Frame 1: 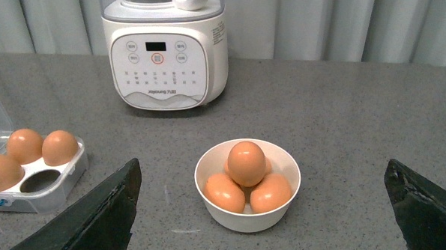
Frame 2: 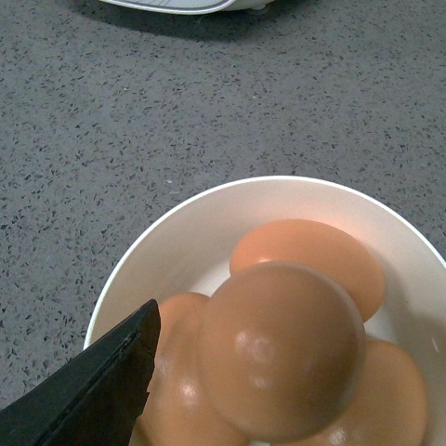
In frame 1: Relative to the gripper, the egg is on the left.
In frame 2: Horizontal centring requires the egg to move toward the left.
